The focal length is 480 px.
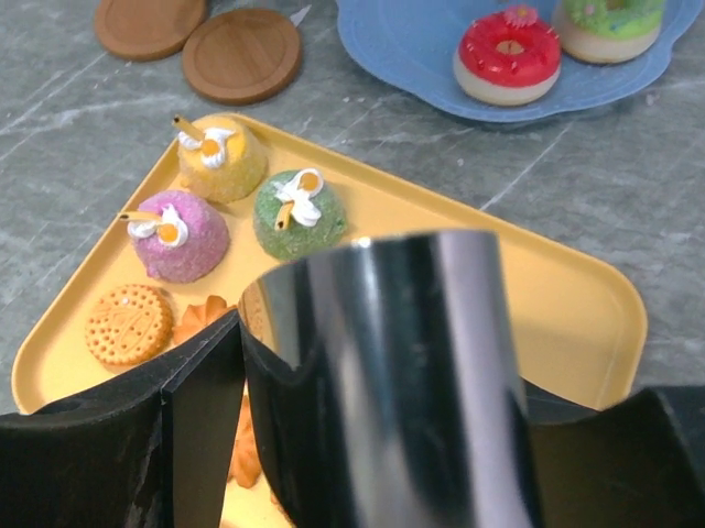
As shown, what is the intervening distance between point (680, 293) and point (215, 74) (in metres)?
0.336

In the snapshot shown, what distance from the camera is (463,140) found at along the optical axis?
0.321 metres

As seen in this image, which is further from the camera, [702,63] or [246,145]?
[702,63]

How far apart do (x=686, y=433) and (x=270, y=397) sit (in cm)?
7.4

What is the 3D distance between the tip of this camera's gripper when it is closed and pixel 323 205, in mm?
136

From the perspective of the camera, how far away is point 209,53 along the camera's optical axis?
0.355 meters

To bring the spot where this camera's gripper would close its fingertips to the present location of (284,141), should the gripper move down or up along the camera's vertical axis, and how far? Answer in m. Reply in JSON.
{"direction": "up", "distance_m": 0.099}

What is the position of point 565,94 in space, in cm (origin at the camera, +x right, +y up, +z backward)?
(14.2, 11.4, -31.7)

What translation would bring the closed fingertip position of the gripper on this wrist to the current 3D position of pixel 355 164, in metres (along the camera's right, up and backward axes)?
(0.008, 0.081, -0.153)

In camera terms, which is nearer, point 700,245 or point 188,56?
point 700,245

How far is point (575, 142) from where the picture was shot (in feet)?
1.034

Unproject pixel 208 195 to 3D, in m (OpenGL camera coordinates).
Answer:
(-0.092, 0.044, -0.304)

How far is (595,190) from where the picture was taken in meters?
0.301

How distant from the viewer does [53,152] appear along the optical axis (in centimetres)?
33.8

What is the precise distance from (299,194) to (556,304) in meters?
0.160

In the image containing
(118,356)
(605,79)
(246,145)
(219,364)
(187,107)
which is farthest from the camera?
(187,107)

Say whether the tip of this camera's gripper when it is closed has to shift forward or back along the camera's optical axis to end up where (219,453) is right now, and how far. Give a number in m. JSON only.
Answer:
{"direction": "back", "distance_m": 0.031}

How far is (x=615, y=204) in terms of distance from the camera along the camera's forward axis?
0.297m

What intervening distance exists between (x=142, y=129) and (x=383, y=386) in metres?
0.326

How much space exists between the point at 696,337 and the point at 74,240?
38.1cm

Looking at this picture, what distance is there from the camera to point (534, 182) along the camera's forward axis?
1.004ft

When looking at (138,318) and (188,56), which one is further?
(188,56)

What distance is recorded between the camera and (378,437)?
7.7cm

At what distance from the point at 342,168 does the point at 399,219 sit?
51 millimetres

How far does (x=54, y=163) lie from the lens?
0.334 m

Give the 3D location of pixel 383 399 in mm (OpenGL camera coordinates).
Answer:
(5, -22, -78)

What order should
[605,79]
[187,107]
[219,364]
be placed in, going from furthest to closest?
[187,107], [605,79], [219,364]
